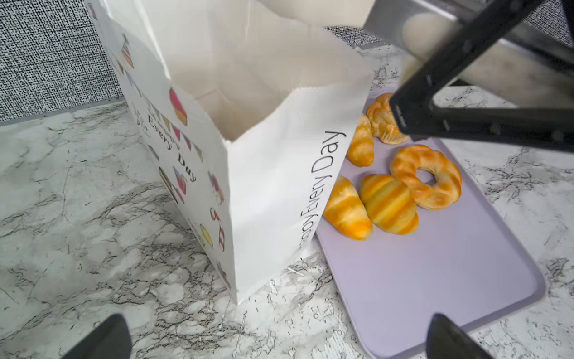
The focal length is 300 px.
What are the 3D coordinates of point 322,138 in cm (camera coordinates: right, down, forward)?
(2.5, -2.7, 21.1)

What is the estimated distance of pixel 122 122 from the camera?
0.491 meters

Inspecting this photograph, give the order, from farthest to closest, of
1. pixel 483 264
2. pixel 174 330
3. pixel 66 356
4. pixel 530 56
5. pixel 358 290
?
pixel 483 264 > pixel 358 290 > pixel 174 330 > pixel 530 56 > pixel 66 356

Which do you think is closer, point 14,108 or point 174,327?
point 174,327

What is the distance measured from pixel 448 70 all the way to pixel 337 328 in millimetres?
329

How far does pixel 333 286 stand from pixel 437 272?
0.461ft

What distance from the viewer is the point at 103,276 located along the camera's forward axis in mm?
367

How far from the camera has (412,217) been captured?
0.421 meters

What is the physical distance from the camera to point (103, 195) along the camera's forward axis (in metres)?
0.421

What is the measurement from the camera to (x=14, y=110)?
0.487 metres

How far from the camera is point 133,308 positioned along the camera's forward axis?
354 mm

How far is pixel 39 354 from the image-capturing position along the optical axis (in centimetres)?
32.2

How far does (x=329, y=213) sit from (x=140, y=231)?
25.5 centimetres

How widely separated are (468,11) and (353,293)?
0.342m

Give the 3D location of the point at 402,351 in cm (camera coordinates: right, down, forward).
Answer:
(12.9, 18.0, 36.1)

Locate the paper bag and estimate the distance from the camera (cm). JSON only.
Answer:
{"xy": [269, 161], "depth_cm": 19.0}

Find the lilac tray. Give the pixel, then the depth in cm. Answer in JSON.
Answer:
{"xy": [439, 279], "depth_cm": 41.0}

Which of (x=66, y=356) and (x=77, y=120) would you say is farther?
(x=77, y=120)

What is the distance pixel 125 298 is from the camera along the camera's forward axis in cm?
35.8
